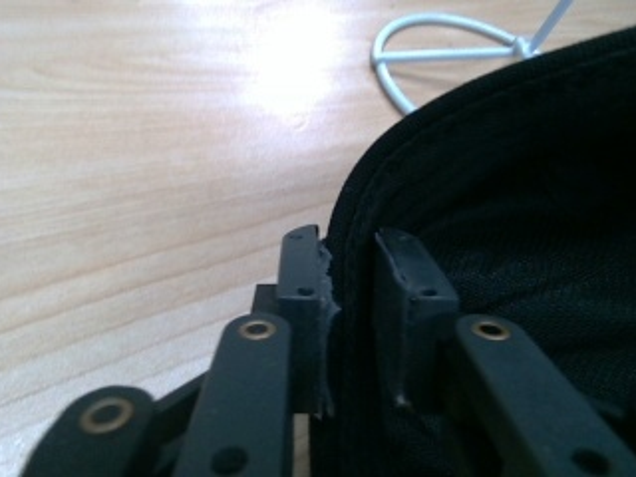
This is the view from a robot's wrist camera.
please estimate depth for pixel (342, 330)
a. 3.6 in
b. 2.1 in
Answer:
a
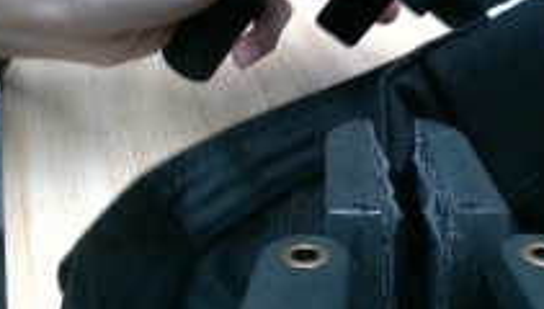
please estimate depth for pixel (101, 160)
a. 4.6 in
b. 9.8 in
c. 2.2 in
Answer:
b
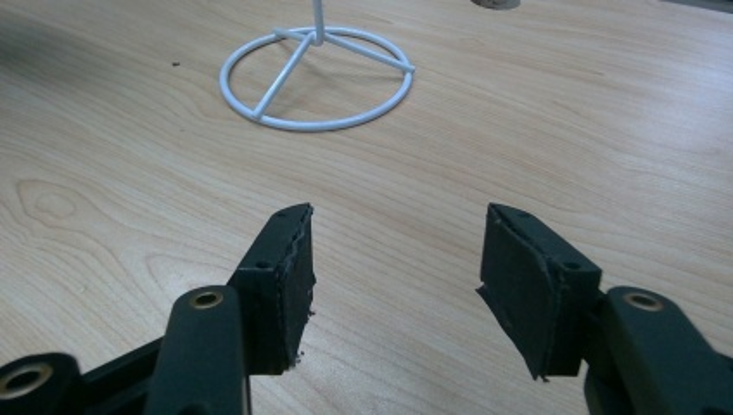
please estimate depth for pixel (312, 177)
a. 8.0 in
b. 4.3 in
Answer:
a
